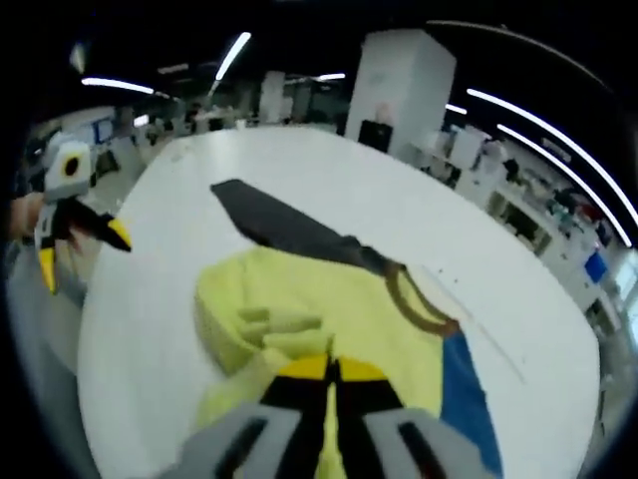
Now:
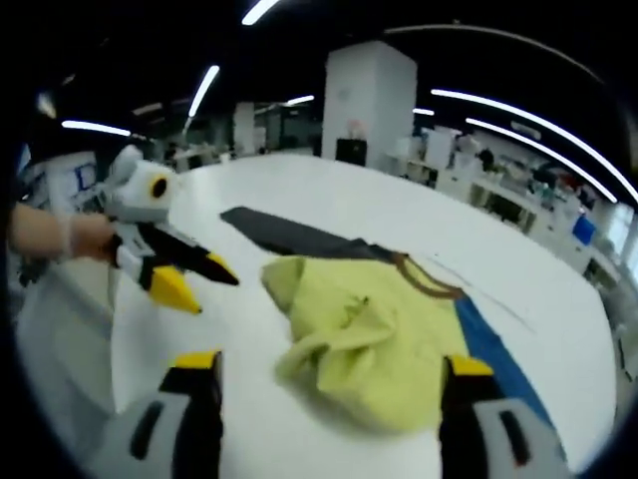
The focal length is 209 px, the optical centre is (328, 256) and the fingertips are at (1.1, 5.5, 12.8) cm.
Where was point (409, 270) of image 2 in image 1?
[400, 288]
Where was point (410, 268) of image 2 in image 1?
[402, 285]
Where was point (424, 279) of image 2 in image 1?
[415, 302]
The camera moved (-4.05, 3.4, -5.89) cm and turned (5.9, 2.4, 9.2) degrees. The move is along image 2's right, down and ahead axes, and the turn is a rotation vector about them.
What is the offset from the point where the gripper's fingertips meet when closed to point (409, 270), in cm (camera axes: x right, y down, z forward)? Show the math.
In image 1: (400, 288)
Lens distortion: small
Corrected for the turn = (400, 288) rotated by (-5.9, -2.4, -9.2) degrees = (397, 298)
Shift in y = 298 - 270 = 28 px
Pixels from centre = 298 - 256 = 42 px
Depth = (focal length * move down - pixels from centre * move ahead) / shift = (209 * 3.4 - 42 * (-5.89)) / 28 = (710.6 - (-247.38)) / 28 = 957.98 / 28 = 34.2 cm
Right of the camera ≈ 14.0 cm
Down from the camera ≈ 2.4 cm
From the fingertips = (right, down, depth) - fingertips = (14.0, 2.4, 34.2) - (1.1, 5.5, 12.8) = (12.9, -3.1, 21.4) cm
Would closing now pinch that exact spot? no
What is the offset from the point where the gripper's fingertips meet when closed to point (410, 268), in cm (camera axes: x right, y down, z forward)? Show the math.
In image 1: (402, 285)
Lens distortion: small
Corrected for the turn = (402, 285) rotated by (-5.9, -2.4, -9.2) degrees = (399, 295)
Shift in y = 295 - 268 = 27 px
Pixels from centre = 295 - 256 = 39 px
Depth = (focal length * move down - pixels from centre * move ahead) / shift = (209 * 3.4 - 39 * (-5.89)) / 27 = (710.6 - (-229.71)) / 27 = 940.31 / 27 = 34.8 cm
Right of the camera ≈ 14.4 cm
Down from the camera ≈ 2.1 cm
From the fingertips = (right, down, depth) - fingertips = (14.4, 2.1, 34.8) - (1.1, 5.5, 12.8) = (13.3, -3.4, 22.0) cm
Would closing now pinch that exact spot? no
